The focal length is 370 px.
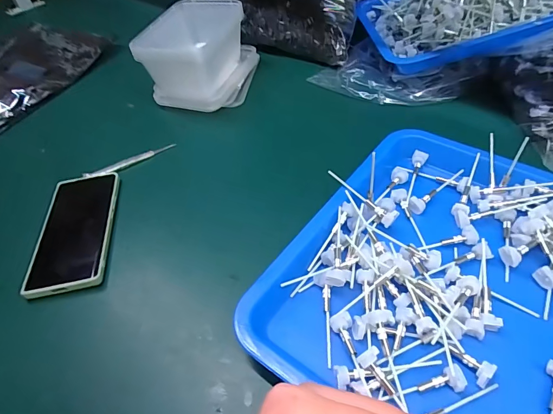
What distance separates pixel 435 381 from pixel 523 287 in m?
0.13

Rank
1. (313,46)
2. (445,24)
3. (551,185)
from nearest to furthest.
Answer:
(551,185) → (445,24) → (313,46)

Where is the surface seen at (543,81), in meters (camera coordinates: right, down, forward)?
(0.336, -0.158, 0.450)

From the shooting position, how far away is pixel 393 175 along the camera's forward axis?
41.7cm

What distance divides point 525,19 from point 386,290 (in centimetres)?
46.4

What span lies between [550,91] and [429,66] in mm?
153

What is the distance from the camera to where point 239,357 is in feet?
1.01

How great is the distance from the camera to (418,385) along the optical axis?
0.27 metres

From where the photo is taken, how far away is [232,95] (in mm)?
568

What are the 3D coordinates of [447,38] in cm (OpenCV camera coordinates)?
(24.3, -24.0, 51.6)

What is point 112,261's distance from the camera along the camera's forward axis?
14.99 inches

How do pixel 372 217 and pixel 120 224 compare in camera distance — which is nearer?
pixel 372 217

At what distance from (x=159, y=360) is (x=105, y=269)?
0.394 ft

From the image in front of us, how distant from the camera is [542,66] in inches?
17.59

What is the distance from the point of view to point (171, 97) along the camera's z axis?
553 mm

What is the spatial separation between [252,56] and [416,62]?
0.27 metres

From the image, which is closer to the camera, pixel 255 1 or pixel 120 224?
pixel 120 224

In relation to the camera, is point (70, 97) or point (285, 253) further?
point (70, 97)

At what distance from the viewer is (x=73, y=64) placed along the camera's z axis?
0.68m

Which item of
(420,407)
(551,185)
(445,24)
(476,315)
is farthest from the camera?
(445,24)

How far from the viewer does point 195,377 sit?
297 millimetres

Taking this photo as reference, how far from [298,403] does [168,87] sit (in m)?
0.50

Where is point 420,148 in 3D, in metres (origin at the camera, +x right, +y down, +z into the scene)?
(0.175, -0.071, 0.439)
